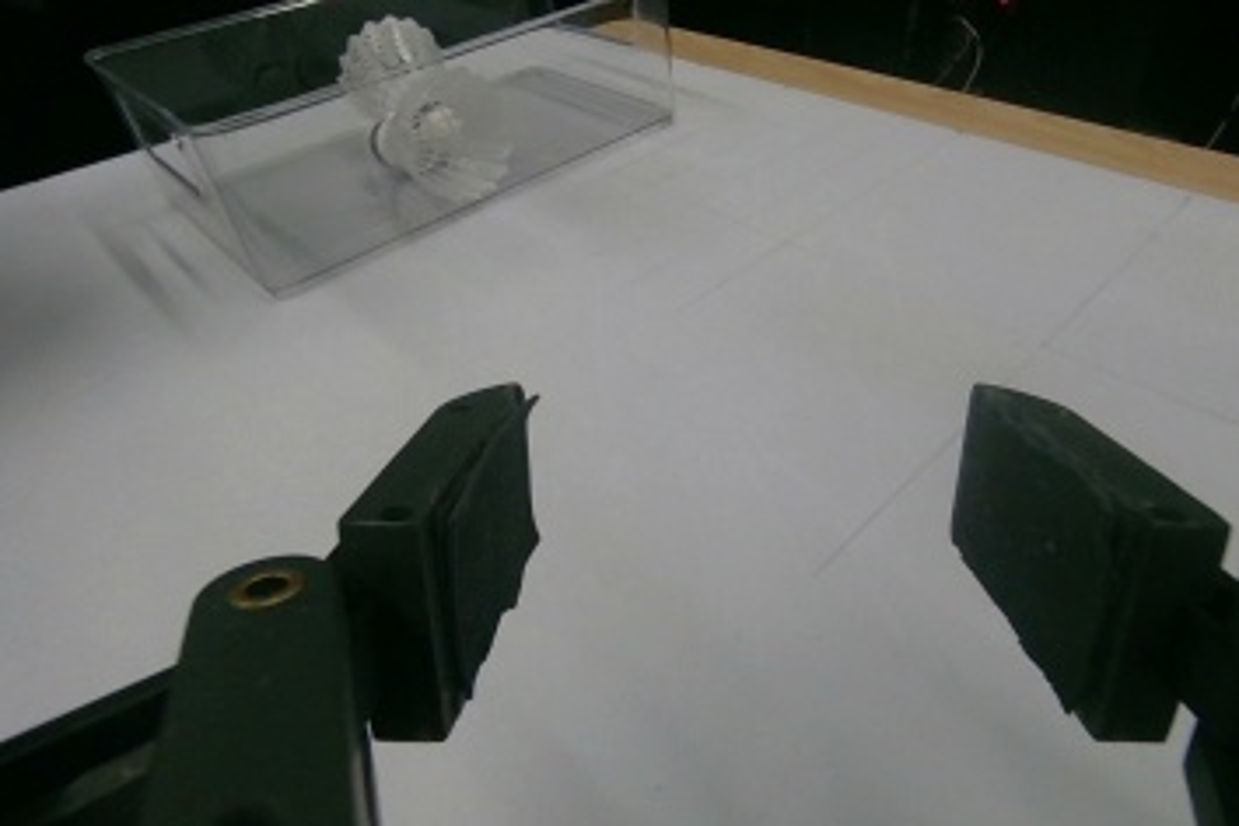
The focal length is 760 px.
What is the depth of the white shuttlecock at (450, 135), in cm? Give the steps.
Physical size ≈ 5.5 cm
Endpoints: (420, 181), (486, 82)
Size in pixels = √((486 − 420)² + (181 − 82)²) = 119 px
Distance from the camera = focal length × physical size / size in pixels = 760 × 5.5 / 119 = 35.1 cm
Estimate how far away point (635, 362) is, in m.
0.28
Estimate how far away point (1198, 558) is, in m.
0.07
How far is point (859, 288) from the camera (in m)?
0.31
